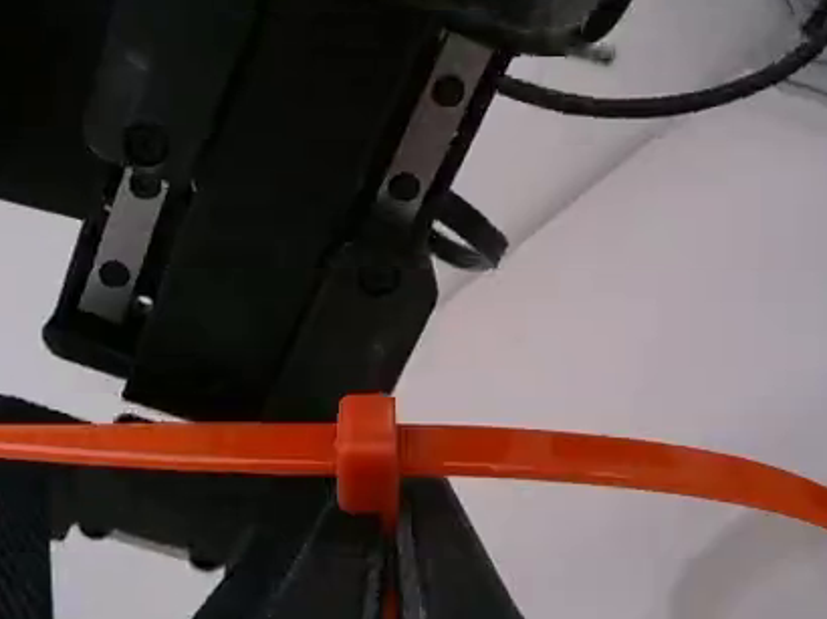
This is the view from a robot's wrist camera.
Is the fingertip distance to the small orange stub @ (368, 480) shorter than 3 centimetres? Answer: Yes
